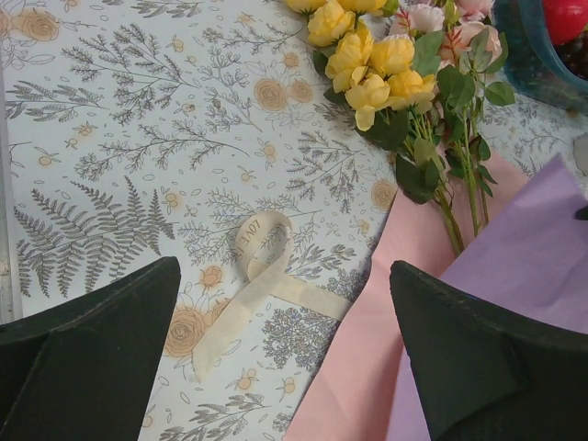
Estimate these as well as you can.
Measured from the camera, the point at x=217, y=310 is 34.1 cm away.
The image puts the point at x=175, y=191 at a depth of 34.3 cm.
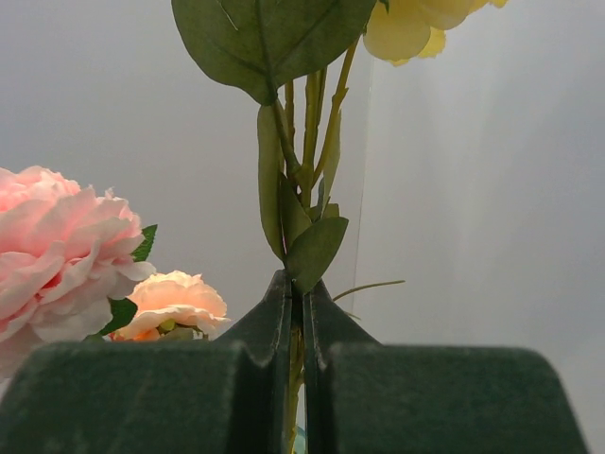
Measured from the camera, the point at x=248, y=137 is 55.4 cm away.
The image puts the point at x=394, y=340 at a depth of 56.1 cm.
